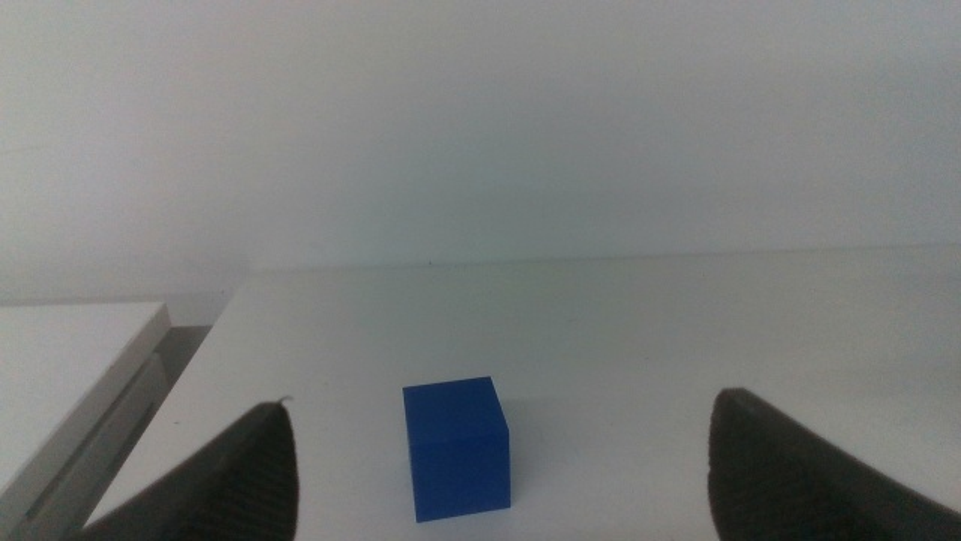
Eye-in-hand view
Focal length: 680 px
Would the blue cube remain out ahead of the end effector after it moves 0.1 m forward?
1) Yes
2) No
1
